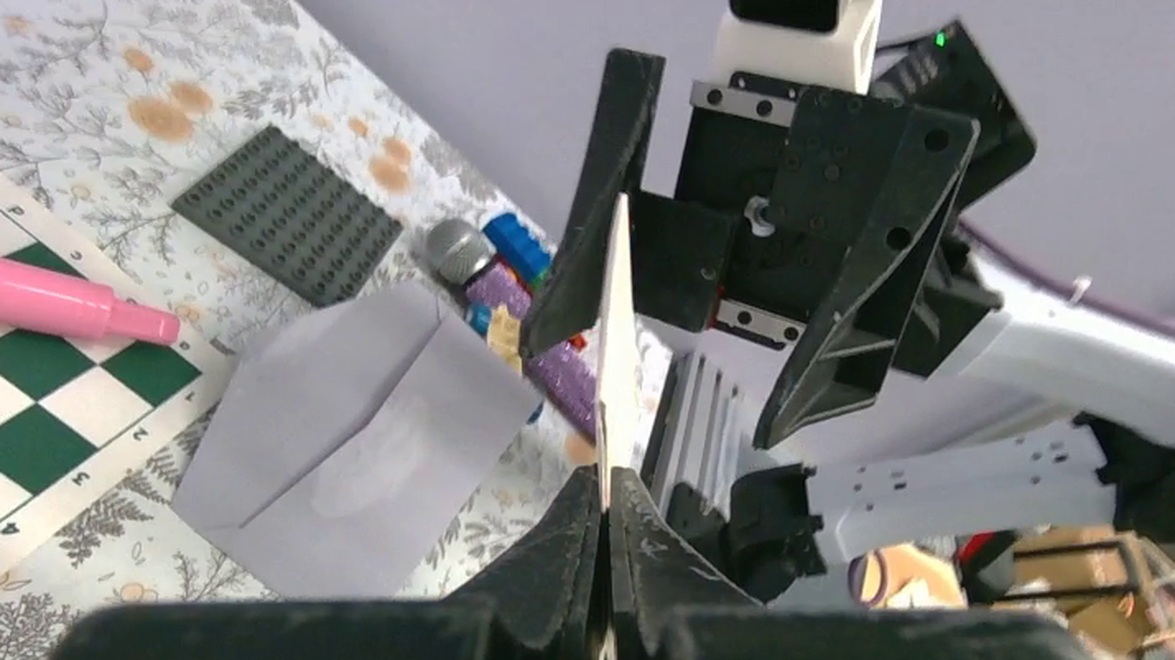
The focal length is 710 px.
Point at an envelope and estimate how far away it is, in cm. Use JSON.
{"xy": [372, 413], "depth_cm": 45.6}
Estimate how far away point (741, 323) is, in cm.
28.9
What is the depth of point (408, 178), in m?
0.653
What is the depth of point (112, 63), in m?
0.491
